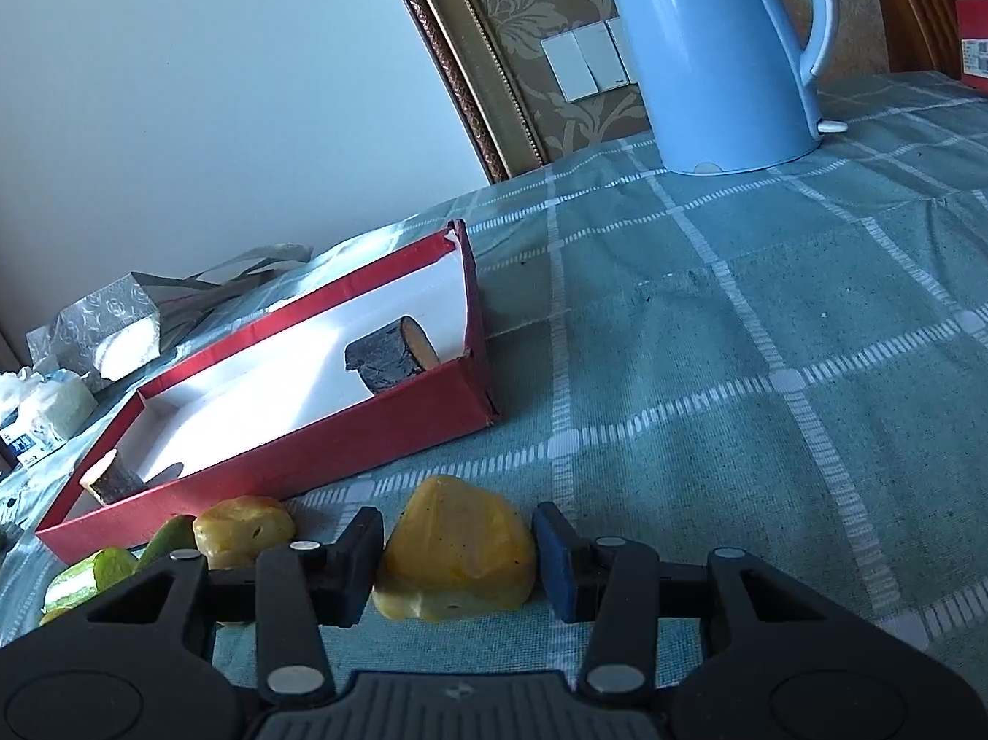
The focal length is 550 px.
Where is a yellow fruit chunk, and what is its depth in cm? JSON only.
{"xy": [460, 553], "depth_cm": 12.0}
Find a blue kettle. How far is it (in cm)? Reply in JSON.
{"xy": [723, 66], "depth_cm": 31.5}
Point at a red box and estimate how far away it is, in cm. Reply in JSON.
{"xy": [277, 375], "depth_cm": 37.3}
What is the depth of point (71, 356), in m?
0.64
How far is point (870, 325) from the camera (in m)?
0.17
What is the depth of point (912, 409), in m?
0.13
